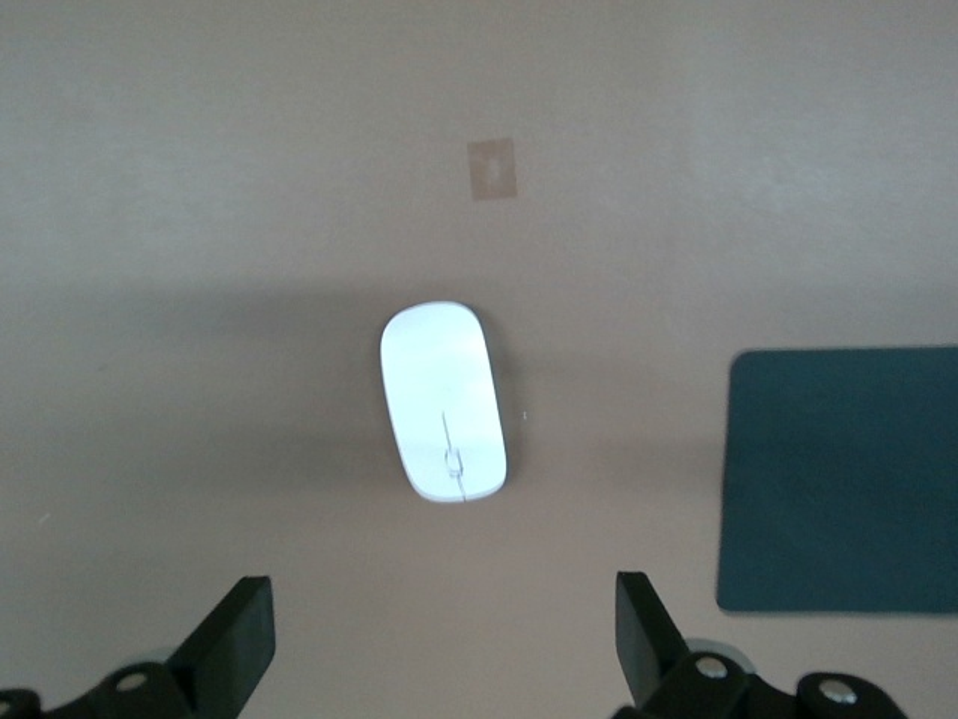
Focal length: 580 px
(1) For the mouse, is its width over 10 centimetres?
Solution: Nope.
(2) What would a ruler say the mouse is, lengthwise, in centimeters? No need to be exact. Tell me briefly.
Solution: 12 centimetres end to end.
